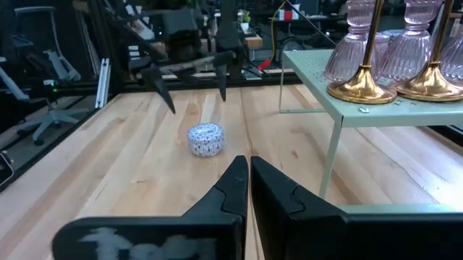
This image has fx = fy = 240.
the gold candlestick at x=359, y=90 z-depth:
9.3 in
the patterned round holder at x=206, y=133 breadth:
2.2 in
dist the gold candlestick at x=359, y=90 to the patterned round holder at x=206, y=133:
9.0 in
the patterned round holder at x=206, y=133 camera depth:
15.0 in
